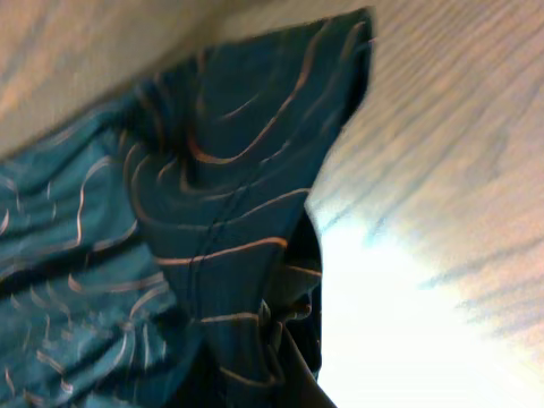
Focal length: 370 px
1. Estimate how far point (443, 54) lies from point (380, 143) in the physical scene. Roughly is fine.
52 mm.
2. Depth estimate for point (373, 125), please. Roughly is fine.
200 mm.
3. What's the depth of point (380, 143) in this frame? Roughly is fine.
202 mm.
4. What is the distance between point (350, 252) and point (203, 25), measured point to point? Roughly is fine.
149 mm.
